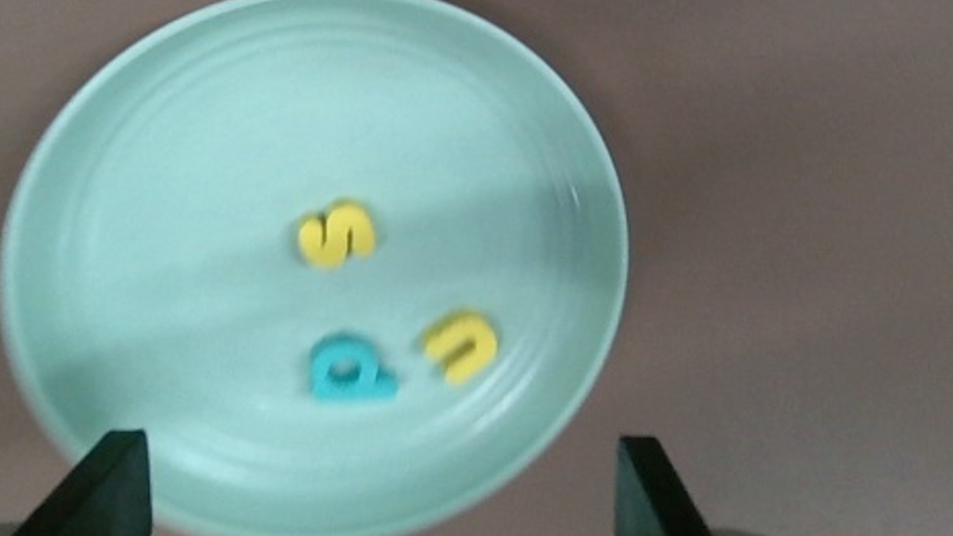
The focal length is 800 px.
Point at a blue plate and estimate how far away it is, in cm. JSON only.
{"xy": [165, 304], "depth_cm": 26.8}
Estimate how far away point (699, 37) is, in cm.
27.8
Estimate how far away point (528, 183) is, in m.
0.28
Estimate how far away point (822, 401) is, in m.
0.34
